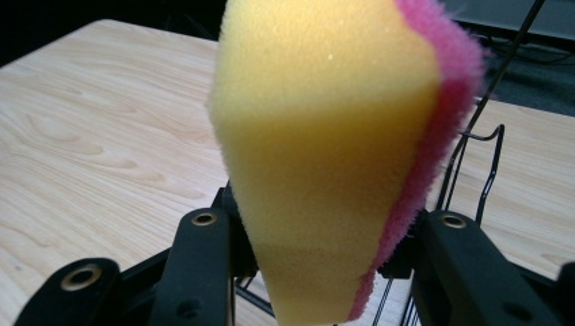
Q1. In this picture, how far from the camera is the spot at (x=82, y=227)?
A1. 24.6 cm.

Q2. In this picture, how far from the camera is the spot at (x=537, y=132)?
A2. 28.3 cm.

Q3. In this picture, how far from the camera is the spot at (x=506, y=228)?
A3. 22.0 cm.

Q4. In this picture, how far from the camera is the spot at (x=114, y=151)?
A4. 30.5 cm.

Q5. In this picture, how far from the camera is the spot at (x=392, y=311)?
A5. 18.8 cm.

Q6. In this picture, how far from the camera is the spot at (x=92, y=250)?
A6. 23.1 cm.

